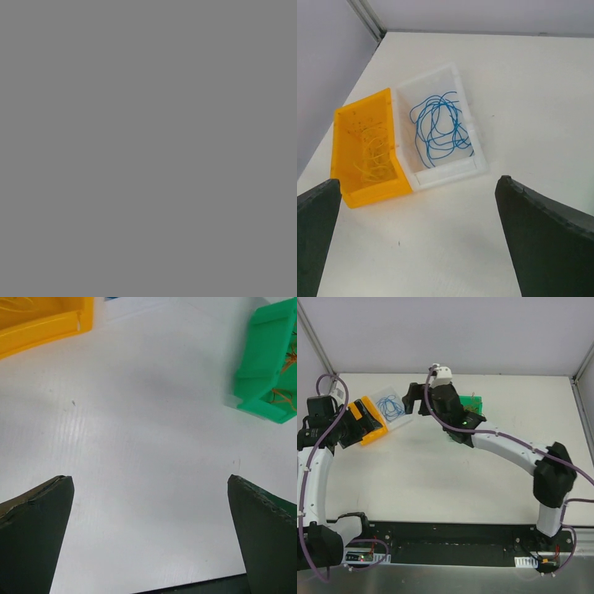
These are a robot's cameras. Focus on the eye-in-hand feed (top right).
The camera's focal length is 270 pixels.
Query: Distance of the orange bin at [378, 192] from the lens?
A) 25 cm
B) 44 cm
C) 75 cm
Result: B
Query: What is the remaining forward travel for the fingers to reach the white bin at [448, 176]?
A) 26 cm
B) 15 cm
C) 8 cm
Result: B
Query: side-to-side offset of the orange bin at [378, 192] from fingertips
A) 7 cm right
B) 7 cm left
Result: B
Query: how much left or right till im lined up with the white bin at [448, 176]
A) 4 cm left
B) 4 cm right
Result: B
